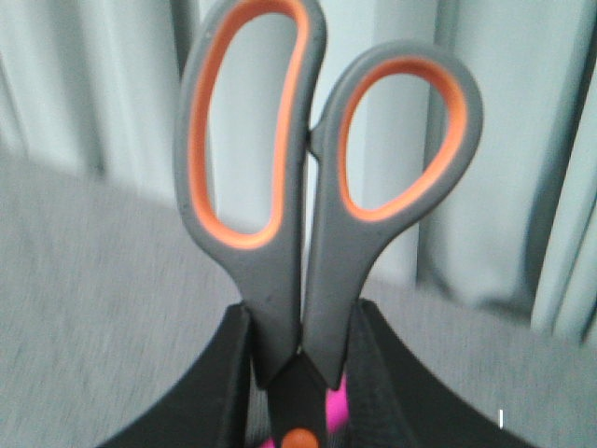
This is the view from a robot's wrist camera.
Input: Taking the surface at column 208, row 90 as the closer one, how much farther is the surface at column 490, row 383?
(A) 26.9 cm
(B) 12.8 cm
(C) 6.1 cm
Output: A
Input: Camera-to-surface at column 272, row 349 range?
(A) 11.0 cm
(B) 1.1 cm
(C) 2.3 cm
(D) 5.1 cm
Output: A
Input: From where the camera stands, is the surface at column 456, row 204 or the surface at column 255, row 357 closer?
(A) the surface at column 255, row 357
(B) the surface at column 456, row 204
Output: A
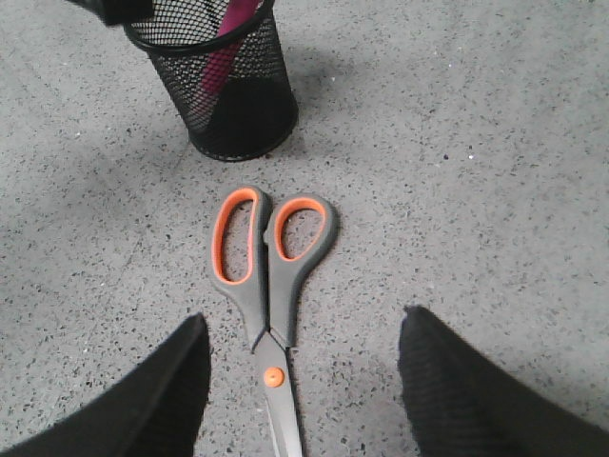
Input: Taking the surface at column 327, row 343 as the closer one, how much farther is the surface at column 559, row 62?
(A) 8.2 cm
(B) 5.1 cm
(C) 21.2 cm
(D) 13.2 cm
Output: A
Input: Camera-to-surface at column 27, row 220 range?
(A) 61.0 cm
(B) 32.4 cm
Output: B
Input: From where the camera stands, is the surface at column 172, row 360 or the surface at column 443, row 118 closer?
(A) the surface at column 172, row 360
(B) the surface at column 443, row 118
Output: A
